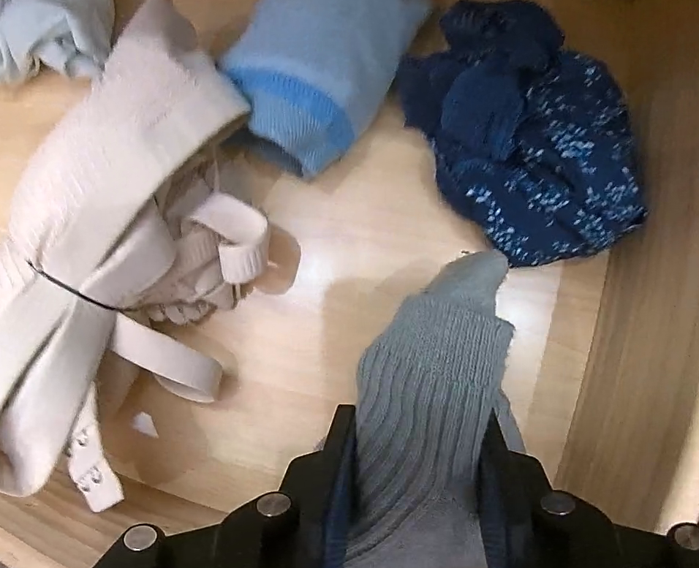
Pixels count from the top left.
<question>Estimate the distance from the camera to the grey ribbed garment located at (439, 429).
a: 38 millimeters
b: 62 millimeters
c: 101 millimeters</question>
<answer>c: 101 millimeters</answer>
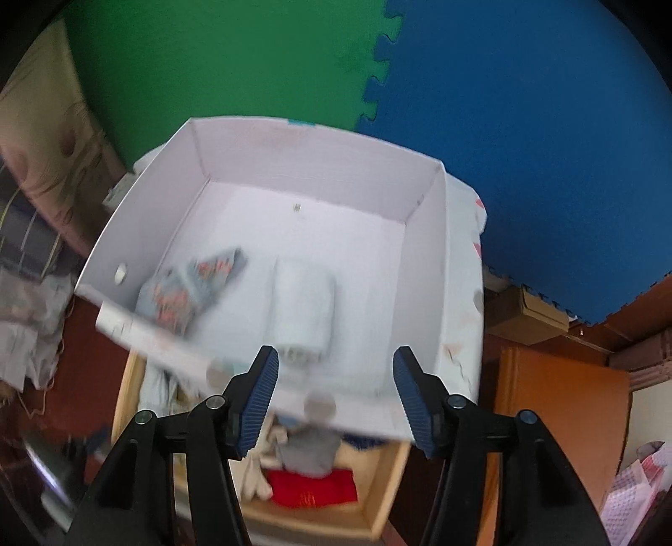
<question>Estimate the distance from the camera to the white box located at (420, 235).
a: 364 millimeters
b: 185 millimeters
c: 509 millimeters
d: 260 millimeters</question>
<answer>d: 260 millimeters</answer>
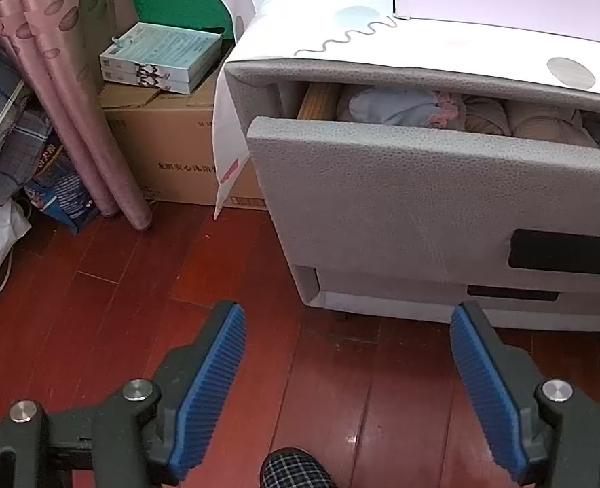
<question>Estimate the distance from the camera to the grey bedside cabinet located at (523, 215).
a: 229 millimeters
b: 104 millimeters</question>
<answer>a: 229 millimeters</answer>
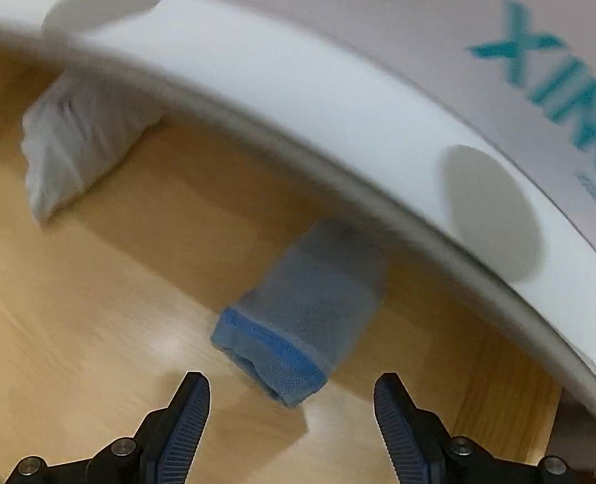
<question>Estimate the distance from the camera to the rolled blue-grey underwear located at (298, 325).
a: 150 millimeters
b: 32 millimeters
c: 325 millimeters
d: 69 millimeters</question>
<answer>a: 150 millimeters</answer>
